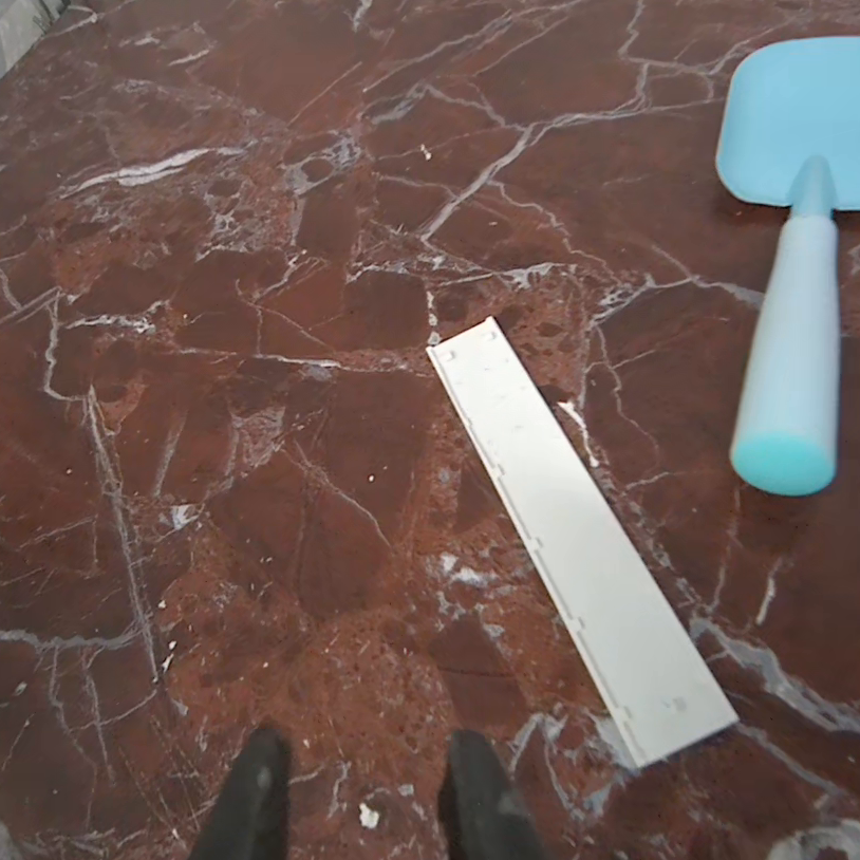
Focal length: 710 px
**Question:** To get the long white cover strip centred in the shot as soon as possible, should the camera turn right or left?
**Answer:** Right

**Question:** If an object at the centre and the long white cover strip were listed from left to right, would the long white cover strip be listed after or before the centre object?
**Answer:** After

